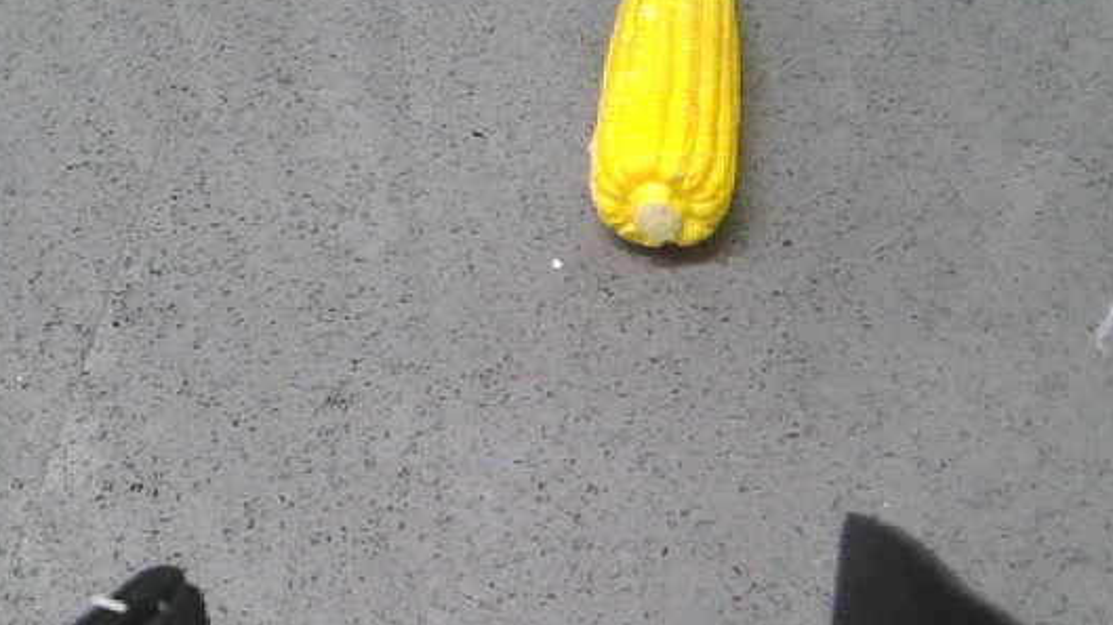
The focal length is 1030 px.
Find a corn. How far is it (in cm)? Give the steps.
Pixel: (665, 142)
Edge pixels: (605, 79), (739, 84)
Apparent size = √((739 - 605)² + (84 - 79)²) = 134 px
Real size ≈ 4.8 cm
Distance = focal length · real size / apparent size = 1030 · 4.8 / 134 = 36.9 cm
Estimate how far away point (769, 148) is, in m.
0.403
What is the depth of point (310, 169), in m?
0.397
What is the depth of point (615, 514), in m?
0.306
